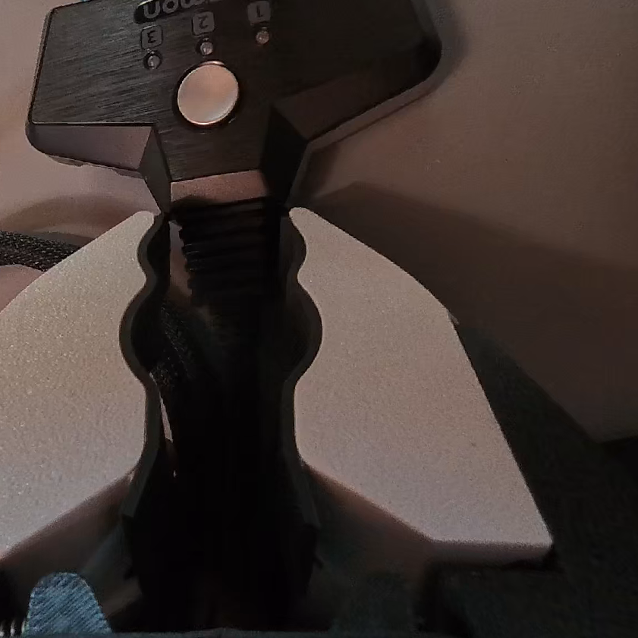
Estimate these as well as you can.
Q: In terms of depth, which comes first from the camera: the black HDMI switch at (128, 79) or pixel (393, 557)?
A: Should be pixel (393, 557).
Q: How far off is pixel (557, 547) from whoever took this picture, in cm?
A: It's 7.0 cm away.
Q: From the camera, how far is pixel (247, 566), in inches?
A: Around 5.4 in.
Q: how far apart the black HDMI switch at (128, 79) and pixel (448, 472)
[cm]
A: About 11.1 cm apart.
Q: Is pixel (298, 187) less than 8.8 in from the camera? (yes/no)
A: Yes
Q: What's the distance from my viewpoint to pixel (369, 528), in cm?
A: It's 7.0 cm away.
